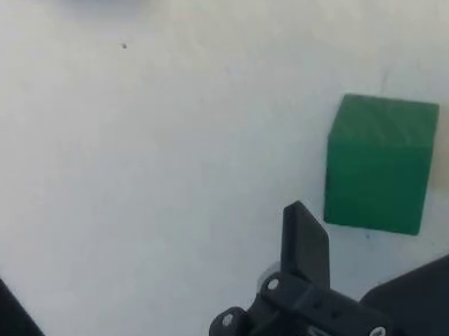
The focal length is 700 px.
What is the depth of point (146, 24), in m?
0.361
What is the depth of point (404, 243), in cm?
40.8
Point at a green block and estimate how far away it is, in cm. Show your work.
Position in the image: (380, 165)
Edges: (369, 228), (387, 99)
Size in the image = sqrt((387 - 369)^2 + (228 - 99)^2) = 130 px
Actual size ≈ 6.6 cm
Distance = focal length * actual size / size in the image = 700 * 6.6 / 130 = 35.5 cm
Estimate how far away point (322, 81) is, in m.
0.360
